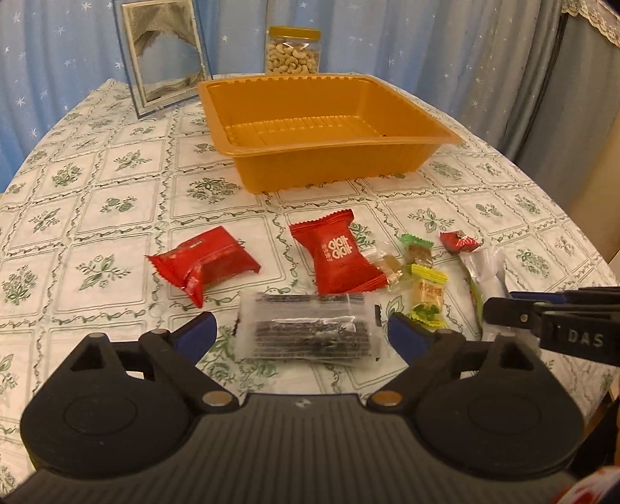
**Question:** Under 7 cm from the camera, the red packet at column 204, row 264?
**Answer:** nope

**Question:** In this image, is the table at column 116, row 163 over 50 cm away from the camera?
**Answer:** nope

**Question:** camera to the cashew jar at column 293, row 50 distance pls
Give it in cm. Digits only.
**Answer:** 40.7

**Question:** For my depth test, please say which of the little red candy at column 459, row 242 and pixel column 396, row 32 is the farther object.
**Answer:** pixel column 396, row 32

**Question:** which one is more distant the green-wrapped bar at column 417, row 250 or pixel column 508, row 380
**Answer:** green-wrapped bar at column 417, row 250

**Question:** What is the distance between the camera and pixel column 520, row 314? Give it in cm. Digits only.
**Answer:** 13.9

